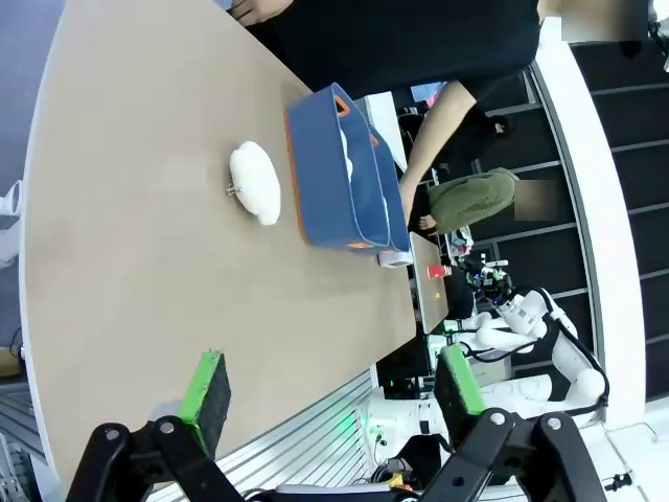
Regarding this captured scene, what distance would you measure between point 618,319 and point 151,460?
474.3cm

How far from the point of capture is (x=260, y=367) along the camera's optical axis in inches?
18.72

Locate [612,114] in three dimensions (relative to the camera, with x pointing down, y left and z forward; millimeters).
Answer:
(-1738, -3437, 3395)

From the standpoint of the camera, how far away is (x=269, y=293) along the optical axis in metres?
0.527

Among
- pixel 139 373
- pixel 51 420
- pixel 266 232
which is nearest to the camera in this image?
pixel 51 420

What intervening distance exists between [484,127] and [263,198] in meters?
2.933

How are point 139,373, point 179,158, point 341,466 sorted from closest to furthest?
point 139,373
point 179,158
point 341,466

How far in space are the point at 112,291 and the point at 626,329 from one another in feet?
15.657

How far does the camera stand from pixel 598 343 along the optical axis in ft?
11.606

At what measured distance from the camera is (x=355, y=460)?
96.7cm

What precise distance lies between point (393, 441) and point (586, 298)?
12.969 feet

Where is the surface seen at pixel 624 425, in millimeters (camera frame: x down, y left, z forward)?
(1991, -3584, 3214)

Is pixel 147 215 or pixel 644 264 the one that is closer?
pixel 147 215

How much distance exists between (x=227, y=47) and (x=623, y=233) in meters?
4.558

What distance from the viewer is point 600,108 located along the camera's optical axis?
11.357ft

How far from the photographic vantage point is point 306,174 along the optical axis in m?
0.605

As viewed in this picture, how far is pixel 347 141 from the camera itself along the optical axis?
75.0 cm

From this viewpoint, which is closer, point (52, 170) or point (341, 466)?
point (52, 170)

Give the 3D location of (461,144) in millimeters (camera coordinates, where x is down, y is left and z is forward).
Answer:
(-984, -1167, 3027)

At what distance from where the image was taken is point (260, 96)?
0.577 m

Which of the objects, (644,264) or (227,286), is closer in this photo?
(227,286)

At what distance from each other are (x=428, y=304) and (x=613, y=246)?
2.941 metres

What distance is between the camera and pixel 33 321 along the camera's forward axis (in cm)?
21.0
